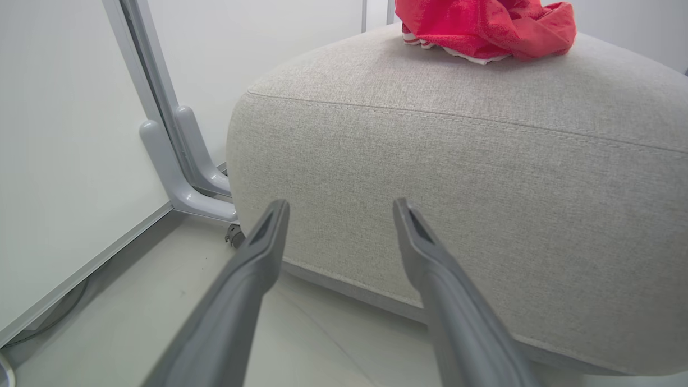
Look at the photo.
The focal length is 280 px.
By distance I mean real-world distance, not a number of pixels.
### Straight-line distance, the spot at pixel (360, 276) to the spot at pixel (528, 210)? Roughly is fine.
Roughly 20 centimeters

### From where the camera sits, does the spot at pixel (357, 45) lie nearer than the spot at pixel (544, 148)?
No

### How far into the scene is the spot at pixel (528, 210), counting from the camera? Roughly is fine.
Roughly 21 centimeters

### Which is farther out, the spot at pixel (535, 179) or the spot at pixel (90, 314)?
The spot at pixel (90, 314)

### How far away from the viewer does the spot at pixel (360, 276) sit? Roughly is fine.
Roughly 34 centimeters

### How far is the spot at pixel (331, 371) from me, looking through this camera? Roughly is fine.
Roughly 38 centimeters

